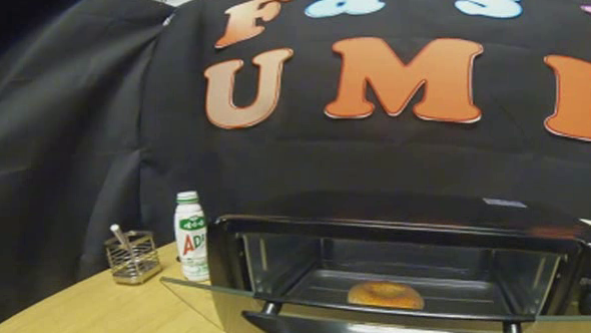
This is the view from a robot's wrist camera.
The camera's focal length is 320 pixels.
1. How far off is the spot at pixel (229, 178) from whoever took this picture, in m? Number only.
0.906
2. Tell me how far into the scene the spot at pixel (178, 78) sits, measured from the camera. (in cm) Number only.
97.1
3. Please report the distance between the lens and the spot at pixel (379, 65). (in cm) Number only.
70.7
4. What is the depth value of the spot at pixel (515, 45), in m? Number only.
0.573
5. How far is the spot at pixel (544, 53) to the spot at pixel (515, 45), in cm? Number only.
7.3
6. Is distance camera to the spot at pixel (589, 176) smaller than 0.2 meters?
No.
